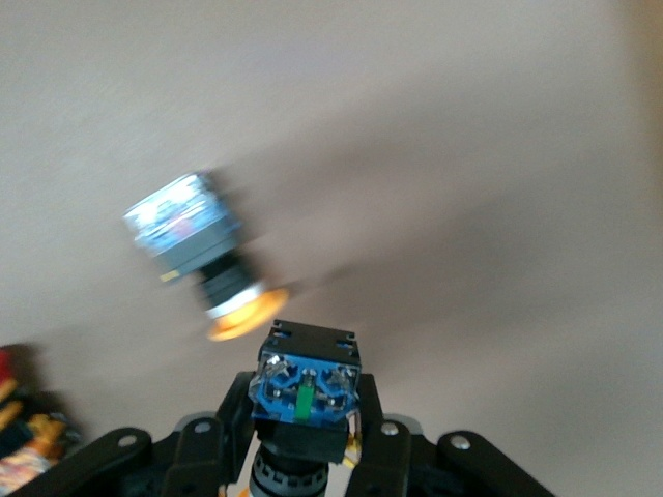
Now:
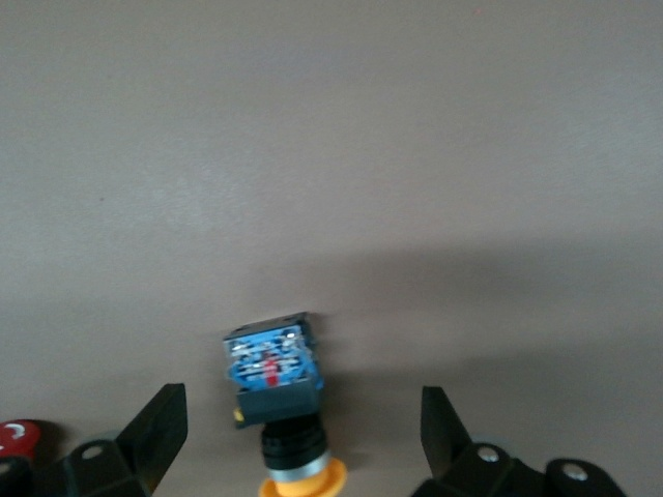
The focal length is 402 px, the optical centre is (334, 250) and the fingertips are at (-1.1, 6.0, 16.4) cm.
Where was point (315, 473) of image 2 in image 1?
[253, 299]
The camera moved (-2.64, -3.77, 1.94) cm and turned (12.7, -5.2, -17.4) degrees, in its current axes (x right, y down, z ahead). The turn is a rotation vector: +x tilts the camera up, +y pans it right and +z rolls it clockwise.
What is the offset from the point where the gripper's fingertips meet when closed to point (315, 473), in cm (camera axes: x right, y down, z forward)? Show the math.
Match in image 1: (253, 299)
Lens distortion: small
Without the rotation = (253, 299) rotated by (-12.7, 5.2, 17.4) degrees = (262, 368)
Shift in y = 368 − 473 = -105 px
Pixels from centre = 368 − 250 = 118 px
Depth = (focal length × move down − pixels from centre × move ahead) / shift = (402 × (-3.77) − 118 × 1.94) / (-105) = (-1515.54 − 228.92) / (-105) = -1744.46 / (-105) = 16.6 cm
Right of the camera = (x − centre x) × depth / focal length = (315 − 334) × 16.6 / 402 = -0.8 cm
Down from the camera = (y − centre y) × depth / focal length = (473 − 250) × 16.6 / 402 = 9.2 cm
Offset = (right, down, depth) − fingertips = (-0.8, 9.2, 16.6) − (-1.1, 6.0, 16.4) = (0.3, 3.2, 0.2) cm
Between the fingers? no
